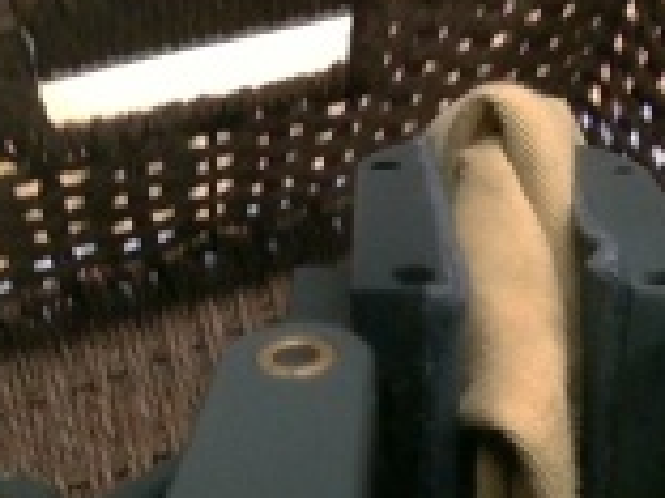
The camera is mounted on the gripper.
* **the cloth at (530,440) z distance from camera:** 7.4 cm.
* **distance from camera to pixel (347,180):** 29.9 cm.
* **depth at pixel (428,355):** 7.8 cm.
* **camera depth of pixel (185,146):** 26.0 cm.
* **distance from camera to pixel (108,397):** 26.9 cm.
